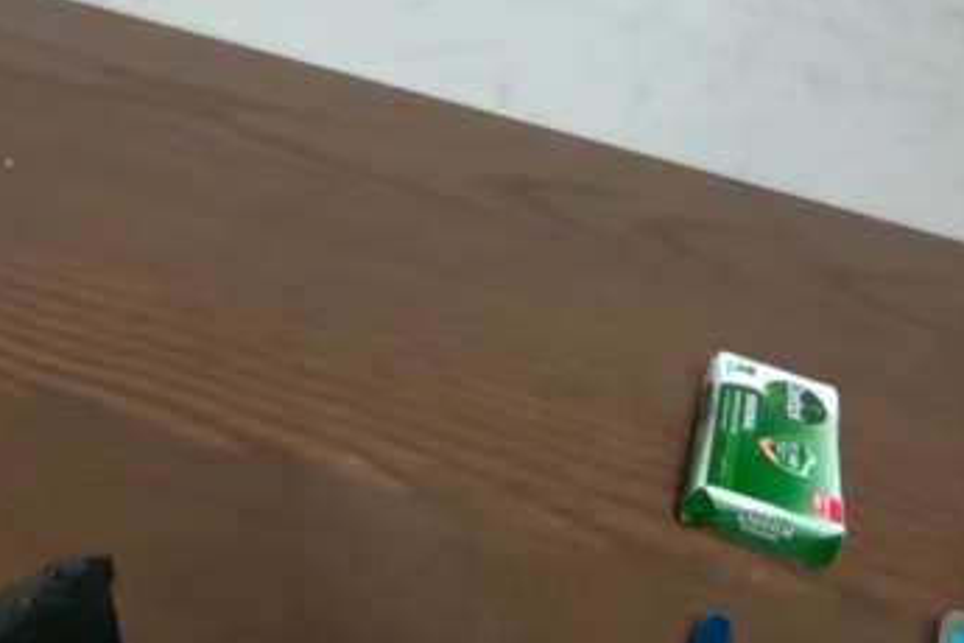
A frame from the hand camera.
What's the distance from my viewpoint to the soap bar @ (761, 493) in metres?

0.329 m.

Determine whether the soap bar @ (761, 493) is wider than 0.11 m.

No.

